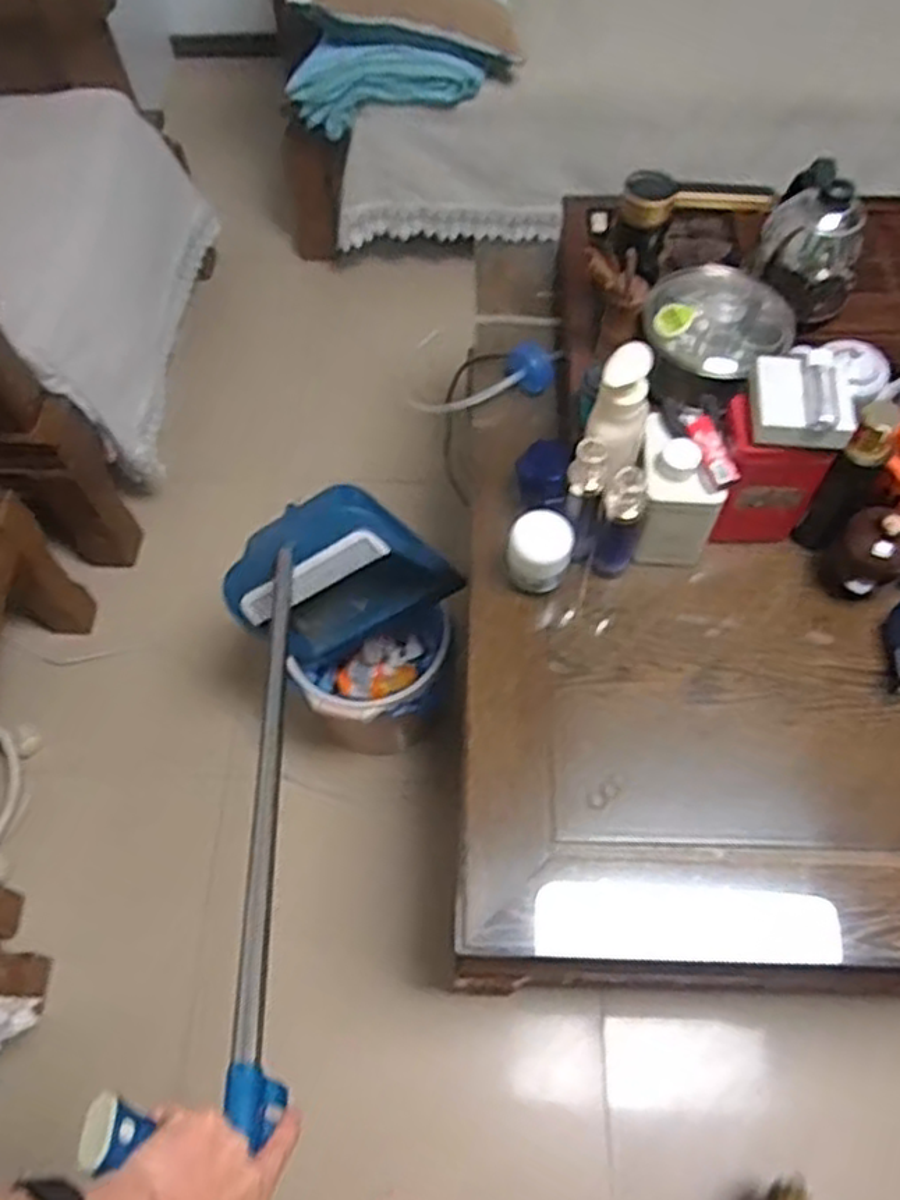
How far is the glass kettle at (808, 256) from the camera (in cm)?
109.7
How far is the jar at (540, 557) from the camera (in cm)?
102.9
